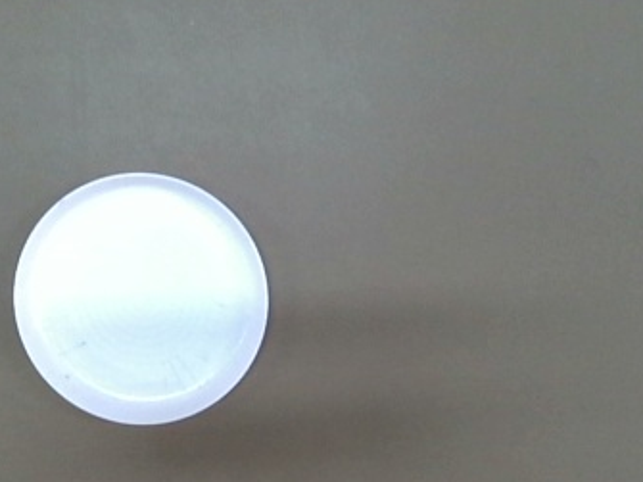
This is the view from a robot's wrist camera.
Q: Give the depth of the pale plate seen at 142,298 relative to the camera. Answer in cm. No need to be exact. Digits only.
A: 56
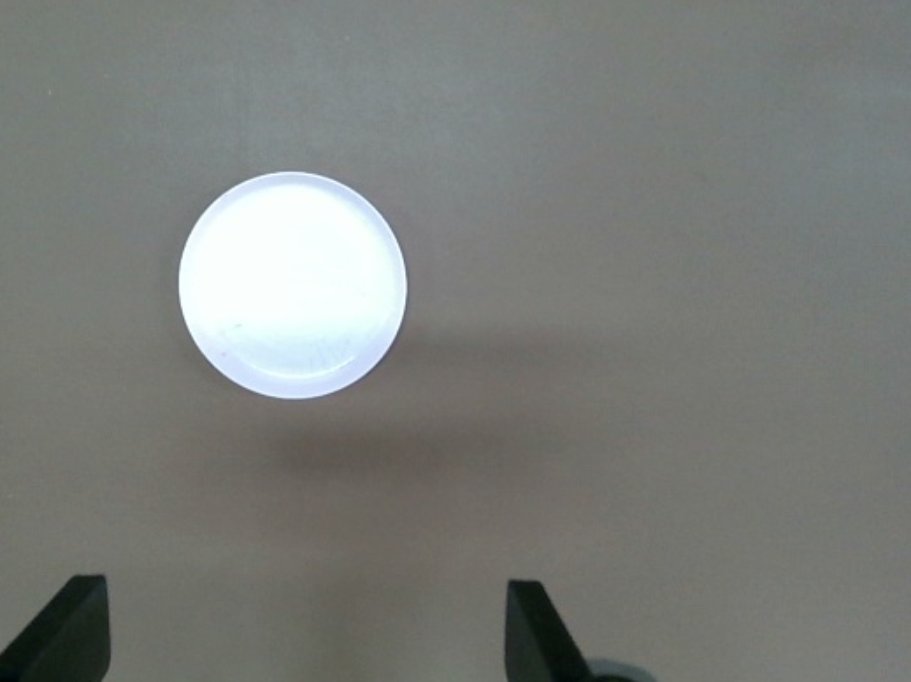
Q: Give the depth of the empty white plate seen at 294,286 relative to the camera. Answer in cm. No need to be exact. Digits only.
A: 57
